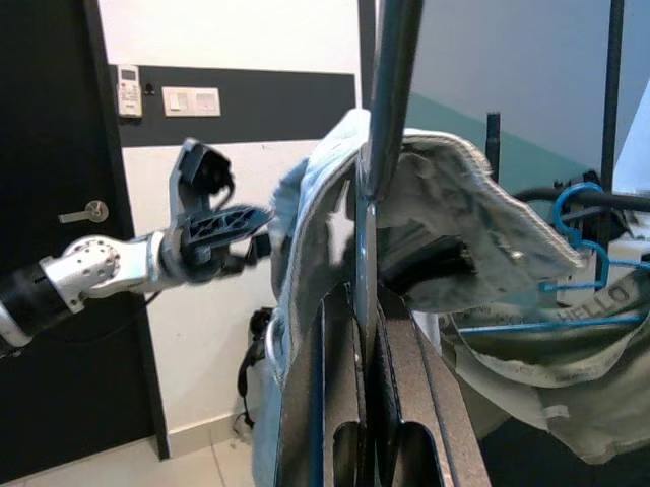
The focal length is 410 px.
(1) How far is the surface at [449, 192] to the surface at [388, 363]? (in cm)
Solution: Around 6 centimeters, point to point.
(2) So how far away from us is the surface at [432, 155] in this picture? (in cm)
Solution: The camera is 10 centimeters from the surface at [432, 155].
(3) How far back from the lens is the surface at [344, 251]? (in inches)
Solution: Around 5 inches.
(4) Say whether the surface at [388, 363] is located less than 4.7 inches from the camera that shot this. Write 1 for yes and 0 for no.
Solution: 1
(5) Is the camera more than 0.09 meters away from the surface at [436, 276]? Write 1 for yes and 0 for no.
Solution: 1
